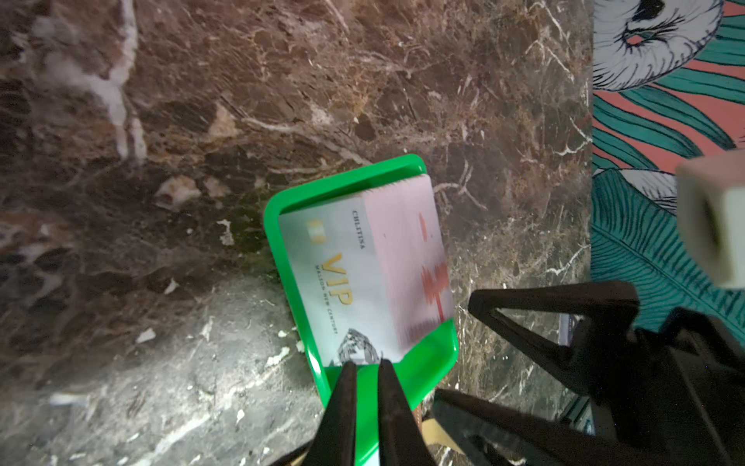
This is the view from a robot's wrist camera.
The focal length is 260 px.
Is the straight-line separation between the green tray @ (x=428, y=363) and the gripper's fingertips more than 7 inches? No
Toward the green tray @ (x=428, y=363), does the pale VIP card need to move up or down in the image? down
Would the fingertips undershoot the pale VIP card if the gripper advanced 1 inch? Yes
